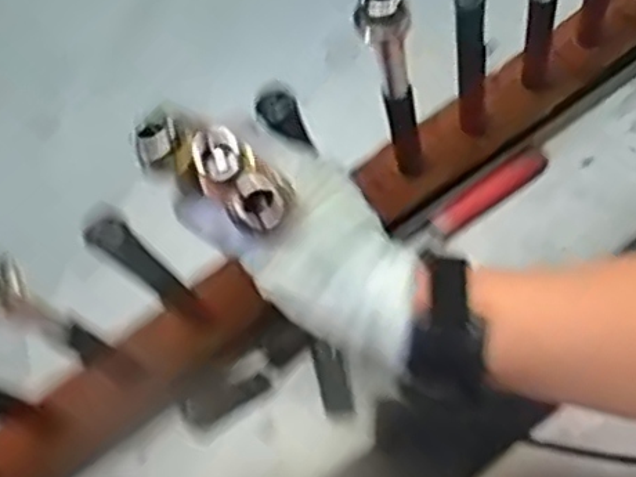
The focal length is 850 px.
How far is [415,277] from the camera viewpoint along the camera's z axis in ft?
1.353

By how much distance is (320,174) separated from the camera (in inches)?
16.42

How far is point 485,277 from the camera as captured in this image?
1.346 feet

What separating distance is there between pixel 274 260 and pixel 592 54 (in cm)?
30.9

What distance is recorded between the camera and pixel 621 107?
571mm

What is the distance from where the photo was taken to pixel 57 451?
0.537m

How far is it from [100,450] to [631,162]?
1.255 feet

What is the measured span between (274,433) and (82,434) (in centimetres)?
11.4

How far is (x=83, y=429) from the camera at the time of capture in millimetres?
536

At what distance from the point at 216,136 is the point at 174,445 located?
0.742 feet

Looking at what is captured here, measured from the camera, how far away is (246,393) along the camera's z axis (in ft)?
1.731

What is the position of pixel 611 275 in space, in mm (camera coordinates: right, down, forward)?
(141, 18, 390)

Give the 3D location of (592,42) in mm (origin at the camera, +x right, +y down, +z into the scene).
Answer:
(193, -137, 563)

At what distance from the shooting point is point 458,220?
544mm

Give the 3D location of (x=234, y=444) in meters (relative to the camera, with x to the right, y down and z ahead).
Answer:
(-0.046, 0.122, 0.524)

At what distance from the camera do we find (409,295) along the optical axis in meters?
0.405
